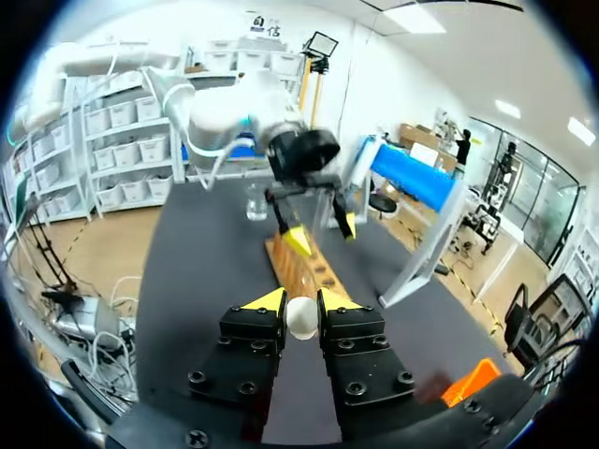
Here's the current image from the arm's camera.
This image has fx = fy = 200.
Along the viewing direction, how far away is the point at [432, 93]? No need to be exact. 2.7 m
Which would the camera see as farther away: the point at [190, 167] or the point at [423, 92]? The point at [423, 92]
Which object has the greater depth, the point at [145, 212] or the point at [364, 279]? The point at [145, 212]
